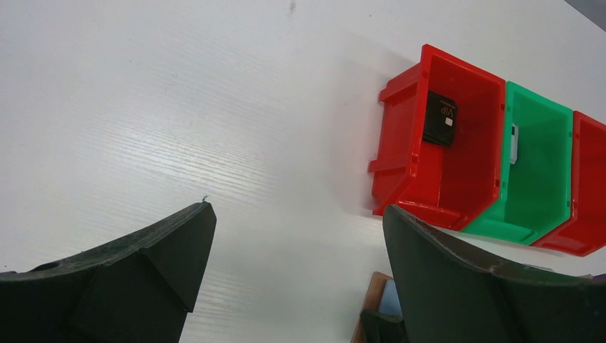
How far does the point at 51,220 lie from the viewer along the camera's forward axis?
253 millimetres

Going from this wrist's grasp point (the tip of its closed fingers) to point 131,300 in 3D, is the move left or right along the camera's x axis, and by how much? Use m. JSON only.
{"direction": "left", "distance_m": 0.042}

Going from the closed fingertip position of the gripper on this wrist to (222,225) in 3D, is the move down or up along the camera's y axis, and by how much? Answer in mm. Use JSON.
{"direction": "down", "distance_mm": 33}

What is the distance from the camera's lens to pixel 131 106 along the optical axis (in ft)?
0.93

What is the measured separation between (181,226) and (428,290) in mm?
86

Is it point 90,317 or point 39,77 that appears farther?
point 39,77

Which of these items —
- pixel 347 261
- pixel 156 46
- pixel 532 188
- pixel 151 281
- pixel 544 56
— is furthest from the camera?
pixel 544 56

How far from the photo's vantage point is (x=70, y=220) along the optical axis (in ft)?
0.85

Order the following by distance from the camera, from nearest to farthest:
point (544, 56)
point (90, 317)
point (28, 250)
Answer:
point (90, 317) → point (28, 250) → point (544, 56)

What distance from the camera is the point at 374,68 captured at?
385 mm

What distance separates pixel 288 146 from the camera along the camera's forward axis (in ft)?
1.10

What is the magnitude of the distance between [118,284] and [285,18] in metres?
0.34

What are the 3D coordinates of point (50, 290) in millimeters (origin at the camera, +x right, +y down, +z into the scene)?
(-47, 21, 56)

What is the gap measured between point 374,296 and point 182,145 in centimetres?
26.3

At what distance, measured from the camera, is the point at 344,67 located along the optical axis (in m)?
0.37

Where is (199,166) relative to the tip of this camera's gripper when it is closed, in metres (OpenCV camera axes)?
(-0.099, -0.024, 0.150)

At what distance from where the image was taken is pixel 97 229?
0.27 metres

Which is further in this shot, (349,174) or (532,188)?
(532,188)

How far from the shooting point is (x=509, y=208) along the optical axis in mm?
430

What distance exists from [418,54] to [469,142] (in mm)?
136

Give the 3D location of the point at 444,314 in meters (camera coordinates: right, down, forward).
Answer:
(0.036, 0.037, 0.081)

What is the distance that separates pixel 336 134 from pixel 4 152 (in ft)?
0.98

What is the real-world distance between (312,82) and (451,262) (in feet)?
0.99

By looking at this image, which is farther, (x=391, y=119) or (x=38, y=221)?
(x=391, y=119)

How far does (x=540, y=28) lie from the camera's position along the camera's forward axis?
51.2 centimetres

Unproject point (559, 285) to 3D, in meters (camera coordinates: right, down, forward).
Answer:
(0.037, 0.016, 0.045)

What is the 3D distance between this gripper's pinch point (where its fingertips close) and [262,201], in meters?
0.17
